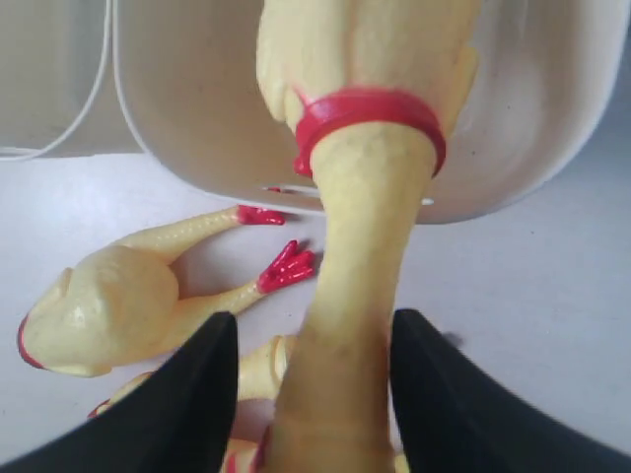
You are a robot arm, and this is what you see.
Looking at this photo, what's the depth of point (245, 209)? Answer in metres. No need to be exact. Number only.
0.33
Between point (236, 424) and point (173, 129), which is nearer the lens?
point (173, 129)
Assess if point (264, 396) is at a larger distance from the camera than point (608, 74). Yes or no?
yes
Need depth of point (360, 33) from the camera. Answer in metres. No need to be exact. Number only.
0.12
